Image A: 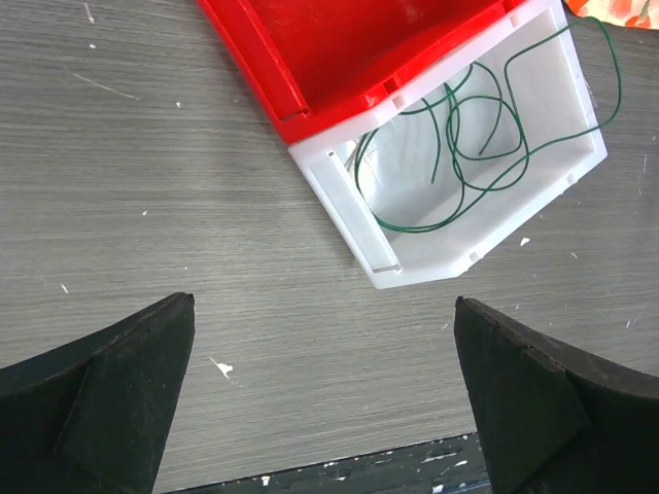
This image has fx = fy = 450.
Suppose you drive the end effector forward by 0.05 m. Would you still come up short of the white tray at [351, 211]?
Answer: yes
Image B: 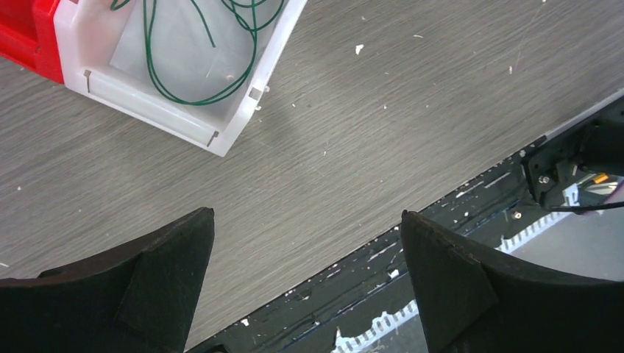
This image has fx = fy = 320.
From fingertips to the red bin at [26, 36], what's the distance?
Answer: about 0.218 m
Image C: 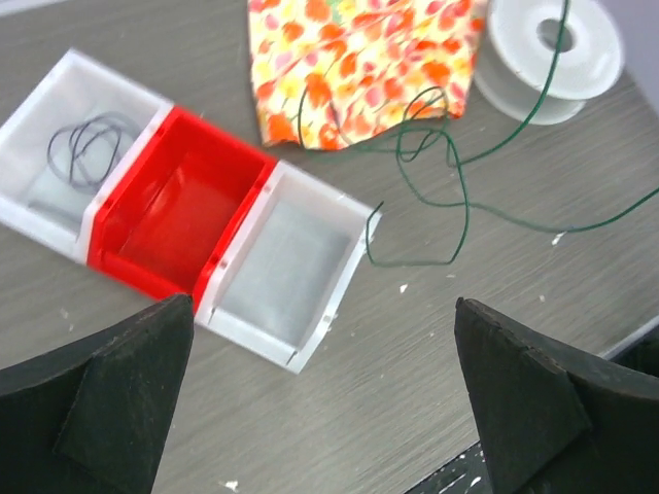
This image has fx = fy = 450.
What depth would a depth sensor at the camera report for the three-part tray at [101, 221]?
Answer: about 0.415 m
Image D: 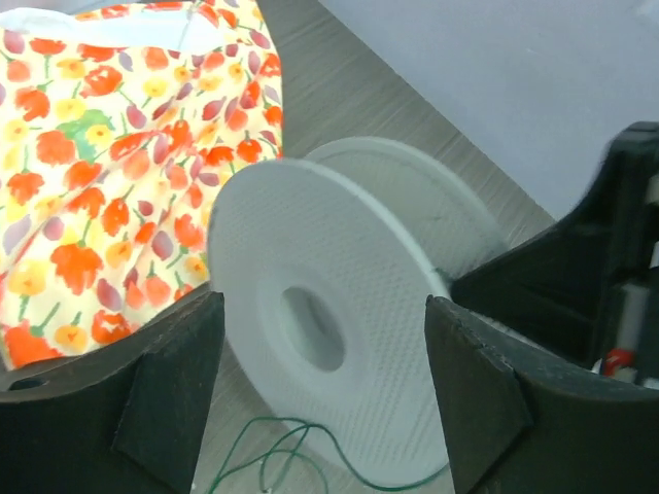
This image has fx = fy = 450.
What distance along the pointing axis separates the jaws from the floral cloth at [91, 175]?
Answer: about 0.255 m
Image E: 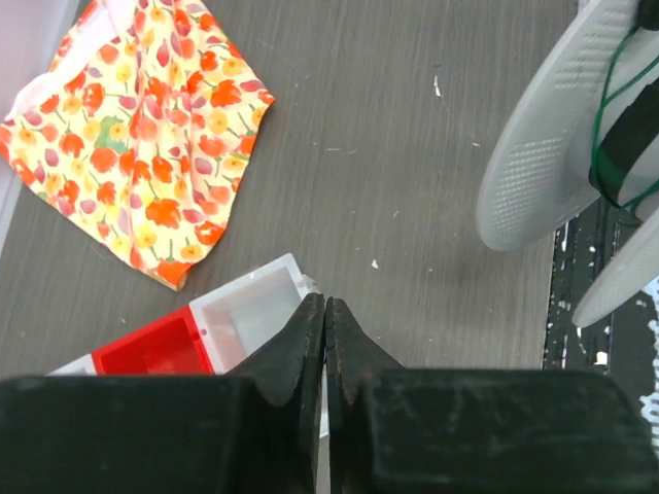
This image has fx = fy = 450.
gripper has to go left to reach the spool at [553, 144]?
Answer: no
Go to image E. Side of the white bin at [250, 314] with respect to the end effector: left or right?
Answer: left
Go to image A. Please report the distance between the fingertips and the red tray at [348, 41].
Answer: about 0.226 m
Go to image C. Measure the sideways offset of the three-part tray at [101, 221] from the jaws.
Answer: 0.212 m left
